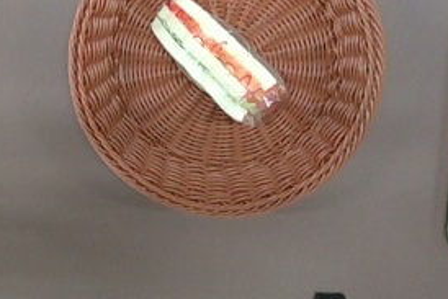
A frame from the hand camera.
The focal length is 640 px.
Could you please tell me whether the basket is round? Yes, it is round.
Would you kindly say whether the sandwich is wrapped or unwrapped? The sandwich appears to be wrapped in clear plastic.
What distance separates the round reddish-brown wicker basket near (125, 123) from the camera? 64.2 cm
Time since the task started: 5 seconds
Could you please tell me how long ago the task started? 5 seconds ago
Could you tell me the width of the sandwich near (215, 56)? 5.3 cm
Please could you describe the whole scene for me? A round, reddish-brown wicker basket sits on a plain grey surface, seen from above. Inside it is a sandwich in clear wrapping, with white bread and red and green fillings. A small dark object is partly visible at the bottom edge of the photo.
